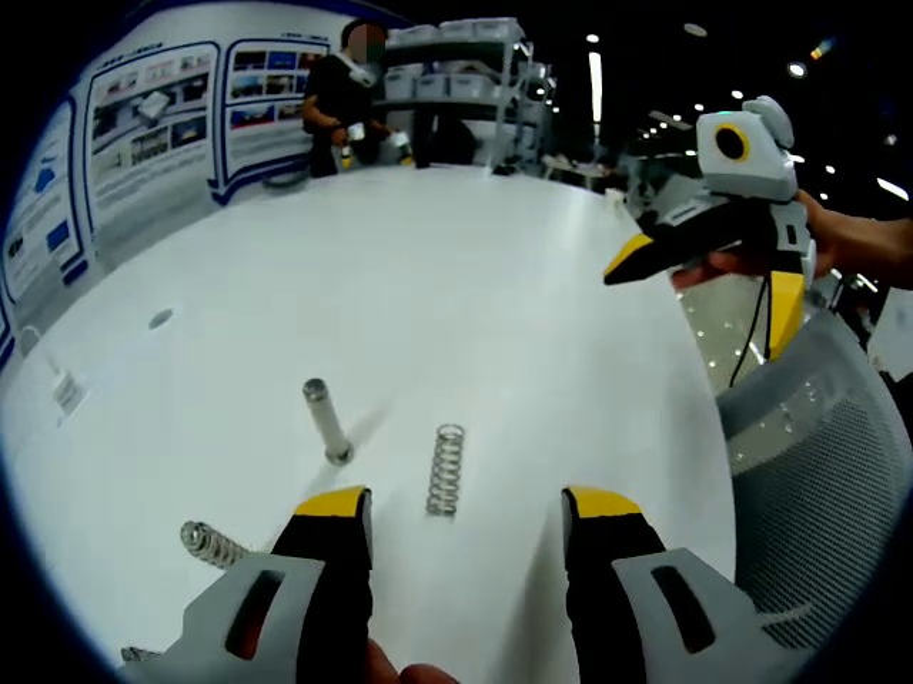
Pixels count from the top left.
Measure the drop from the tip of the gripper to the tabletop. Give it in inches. 1.4
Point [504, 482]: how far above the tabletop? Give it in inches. 0.0
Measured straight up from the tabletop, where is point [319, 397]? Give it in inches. 2.2
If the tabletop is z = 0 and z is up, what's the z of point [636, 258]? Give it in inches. 3.9
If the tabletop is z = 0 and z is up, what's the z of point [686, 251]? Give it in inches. 4.6
